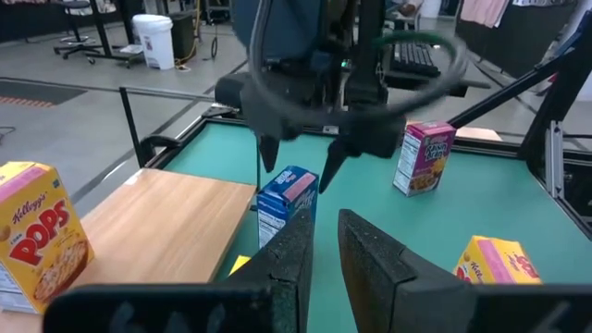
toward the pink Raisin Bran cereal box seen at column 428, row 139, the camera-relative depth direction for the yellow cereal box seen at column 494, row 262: farther
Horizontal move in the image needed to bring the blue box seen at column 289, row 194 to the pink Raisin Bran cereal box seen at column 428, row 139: right.
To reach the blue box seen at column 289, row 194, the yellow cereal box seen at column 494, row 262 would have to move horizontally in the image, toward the left.
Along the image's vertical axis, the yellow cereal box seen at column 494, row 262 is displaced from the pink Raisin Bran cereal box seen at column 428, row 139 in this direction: down.
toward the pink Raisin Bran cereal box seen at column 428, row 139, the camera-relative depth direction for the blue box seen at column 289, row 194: farther
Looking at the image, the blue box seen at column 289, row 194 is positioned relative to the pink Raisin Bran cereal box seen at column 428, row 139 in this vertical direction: down.
